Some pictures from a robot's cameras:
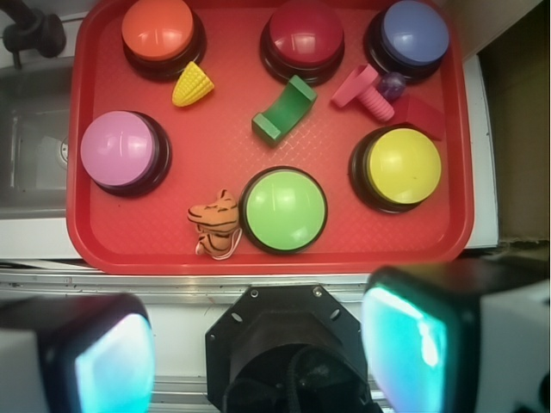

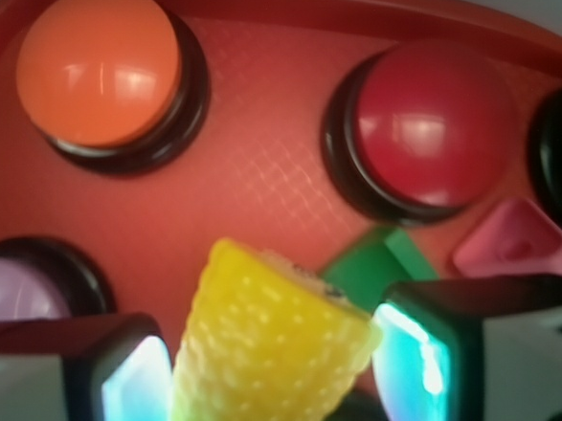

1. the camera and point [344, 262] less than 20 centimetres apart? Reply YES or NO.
YES
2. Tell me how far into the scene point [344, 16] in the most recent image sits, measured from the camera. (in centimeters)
15.3
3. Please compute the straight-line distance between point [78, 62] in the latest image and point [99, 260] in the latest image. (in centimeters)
9.0
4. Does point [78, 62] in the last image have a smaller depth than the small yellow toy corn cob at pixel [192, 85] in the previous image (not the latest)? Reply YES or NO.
YES
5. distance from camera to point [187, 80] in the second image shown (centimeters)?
13.3
